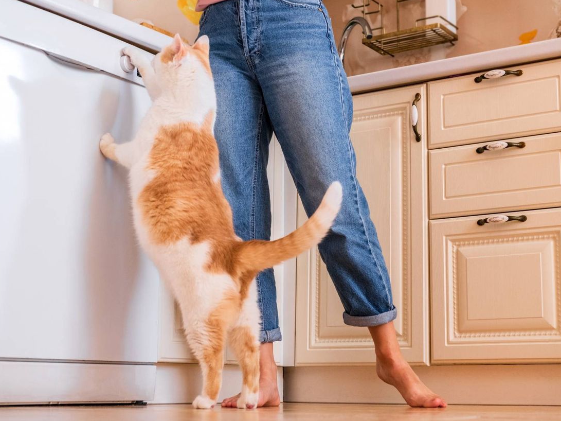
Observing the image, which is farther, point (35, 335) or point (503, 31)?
point (503, 31)

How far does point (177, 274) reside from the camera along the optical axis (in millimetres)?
1294

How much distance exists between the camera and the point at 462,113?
1.94 meters

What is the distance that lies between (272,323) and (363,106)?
752 mm

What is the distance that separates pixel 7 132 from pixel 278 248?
21.1 inches

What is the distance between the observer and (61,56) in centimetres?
144

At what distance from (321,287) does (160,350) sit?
59cm

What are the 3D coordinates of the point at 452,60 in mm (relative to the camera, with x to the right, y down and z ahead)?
(455, -395, 1930)

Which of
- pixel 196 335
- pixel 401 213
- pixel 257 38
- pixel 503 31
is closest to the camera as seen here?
pixel 196 335

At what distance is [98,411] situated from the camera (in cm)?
115

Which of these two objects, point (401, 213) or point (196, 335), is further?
point (401, 213)

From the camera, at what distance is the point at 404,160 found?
6.55ft

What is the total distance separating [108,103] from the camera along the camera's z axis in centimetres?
153

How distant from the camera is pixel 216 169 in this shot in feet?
4.61

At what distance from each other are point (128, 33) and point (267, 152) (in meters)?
0.39

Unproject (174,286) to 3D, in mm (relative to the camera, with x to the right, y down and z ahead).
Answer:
(-188, 135, 1305)

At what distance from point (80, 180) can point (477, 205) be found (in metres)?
1.00

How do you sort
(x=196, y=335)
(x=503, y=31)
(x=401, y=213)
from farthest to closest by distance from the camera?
(x=503, y=31)
(x=401, y=213)
(x=196, y=335)

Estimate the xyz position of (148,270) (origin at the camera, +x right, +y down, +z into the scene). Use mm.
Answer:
(-285, 131, 1592)

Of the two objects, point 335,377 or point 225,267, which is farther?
point 335,377

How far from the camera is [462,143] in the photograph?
6.34 feet

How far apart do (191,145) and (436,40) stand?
1437 millimetres

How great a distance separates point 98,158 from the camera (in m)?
1.49
